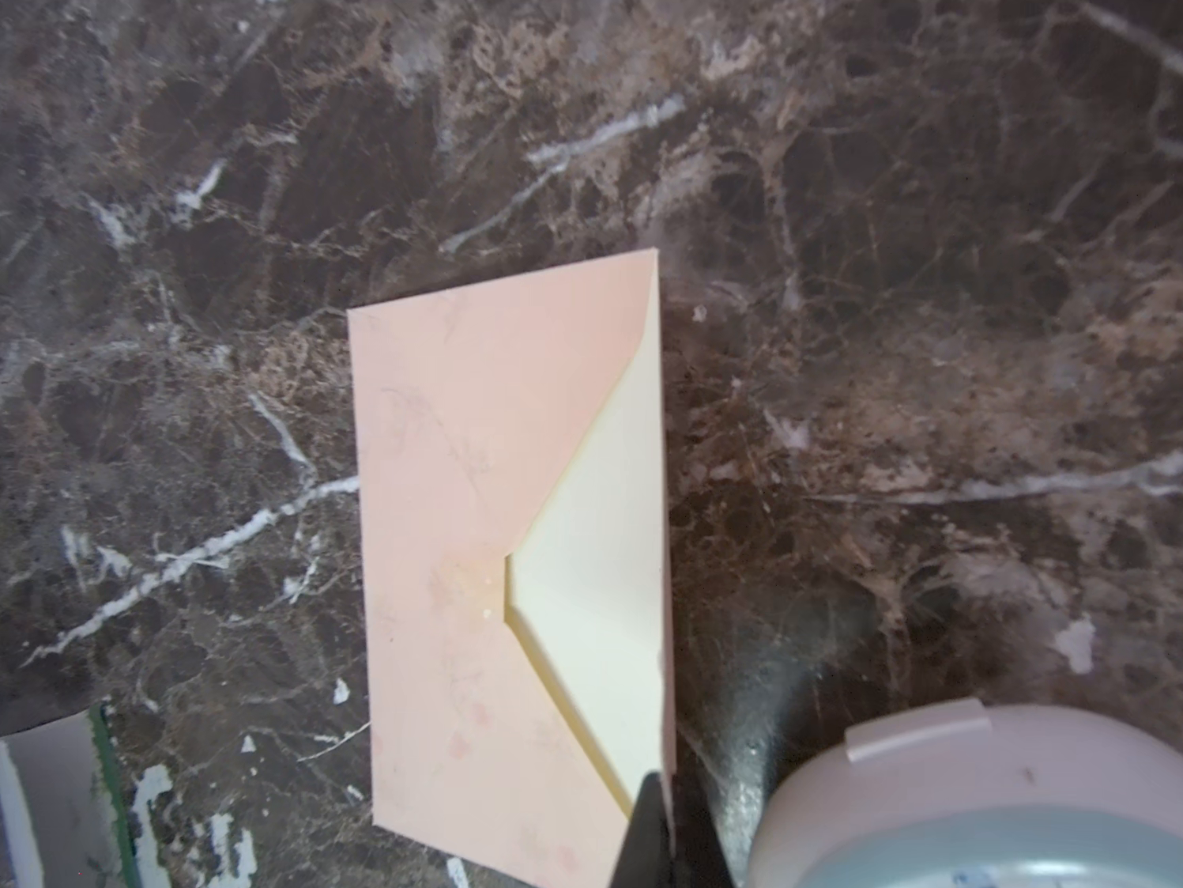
So how far away from us is the envelope in this picture in cm?
Around 15.8 centimetres.
Estimate the physical length of the envelope from the picture. [cm]
Around 17.1 centimetres.
